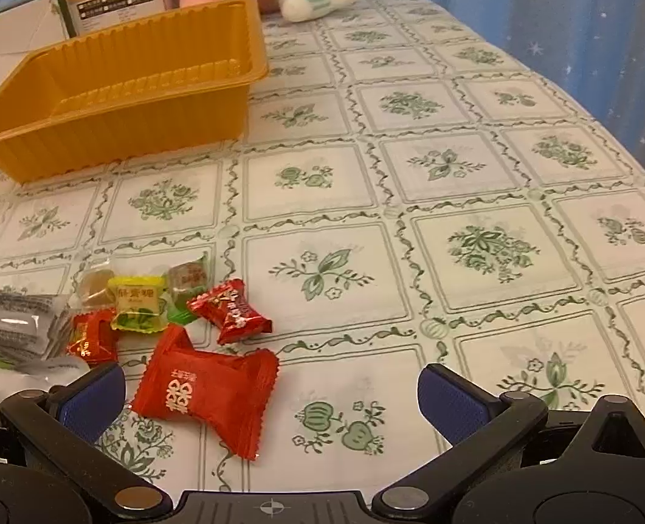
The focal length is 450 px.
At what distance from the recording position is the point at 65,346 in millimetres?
209

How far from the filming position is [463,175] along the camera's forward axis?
300 millimetres

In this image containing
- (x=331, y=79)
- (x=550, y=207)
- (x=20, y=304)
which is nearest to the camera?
(x=20, y=304)

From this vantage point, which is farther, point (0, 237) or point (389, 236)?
point (0, 237)

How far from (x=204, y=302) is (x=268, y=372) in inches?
2.14

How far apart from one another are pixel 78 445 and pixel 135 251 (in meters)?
0.221

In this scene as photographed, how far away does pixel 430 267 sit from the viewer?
0.804 feet

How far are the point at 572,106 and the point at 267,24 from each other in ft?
1.295

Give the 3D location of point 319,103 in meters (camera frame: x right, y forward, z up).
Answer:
(-0.001, 0.379, 0.138)

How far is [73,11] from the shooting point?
0.489m

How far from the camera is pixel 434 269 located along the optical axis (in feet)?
0.797

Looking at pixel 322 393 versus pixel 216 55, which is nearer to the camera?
pixel 322 393

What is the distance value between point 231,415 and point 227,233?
0.129m

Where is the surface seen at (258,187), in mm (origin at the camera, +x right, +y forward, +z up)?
(-43, 303, 50)

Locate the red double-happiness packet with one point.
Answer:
(208, 393)

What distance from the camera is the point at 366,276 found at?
243mm

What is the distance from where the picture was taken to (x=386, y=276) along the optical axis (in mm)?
243

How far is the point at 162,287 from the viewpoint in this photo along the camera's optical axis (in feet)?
0.787
